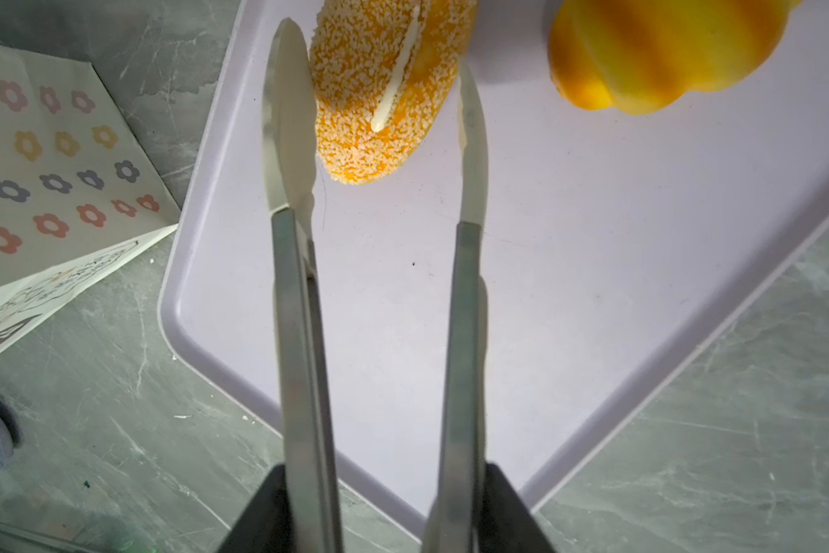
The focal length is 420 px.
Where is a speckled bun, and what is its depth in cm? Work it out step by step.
Position in the image: (394, 46)
Endpoints: (317, 15), (456, 67)
Span in pixels = √((456 − 317)² + (67 − 15)²) = 148 px
Physical span ≈ 5.5 cm
Distance from the camera = focal length × physical span ÷ span in pixels = 420 × 5.5 ÷ 148 = 15.6 cm
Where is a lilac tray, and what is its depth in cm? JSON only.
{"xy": [598, 273], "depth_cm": 20.6}
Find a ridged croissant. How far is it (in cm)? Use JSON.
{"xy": [688, 2], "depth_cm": 13.2}
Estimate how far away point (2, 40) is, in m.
0.28
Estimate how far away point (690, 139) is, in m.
0.18
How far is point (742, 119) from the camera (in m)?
0.17
